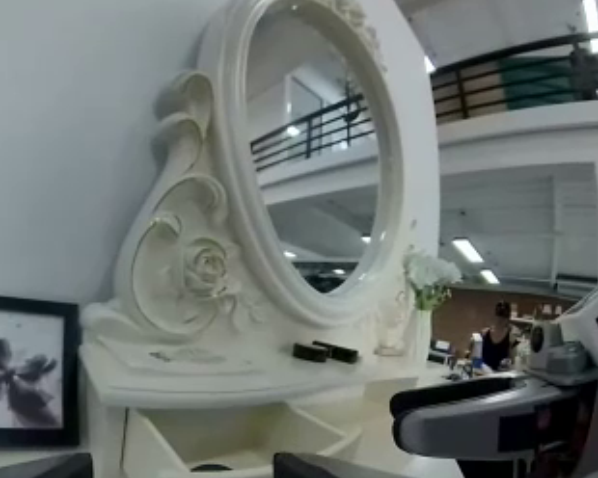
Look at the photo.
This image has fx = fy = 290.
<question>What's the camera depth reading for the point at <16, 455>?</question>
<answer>4.3 inches.</answer>
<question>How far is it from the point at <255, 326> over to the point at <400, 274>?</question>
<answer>17.3 inches.</answer>
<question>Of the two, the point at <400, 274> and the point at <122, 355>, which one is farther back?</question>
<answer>The point at <400, 274>.</answer>
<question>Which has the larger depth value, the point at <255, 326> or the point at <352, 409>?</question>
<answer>The point at <352, 409>.</answer>
